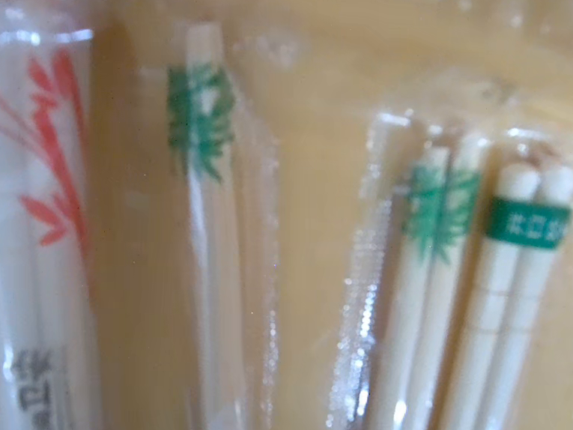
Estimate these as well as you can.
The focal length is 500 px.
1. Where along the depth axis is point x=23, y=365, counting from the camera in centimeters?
6
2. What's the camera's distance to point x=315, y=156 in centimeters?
8
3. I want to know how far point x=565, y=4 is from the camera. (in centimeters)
7
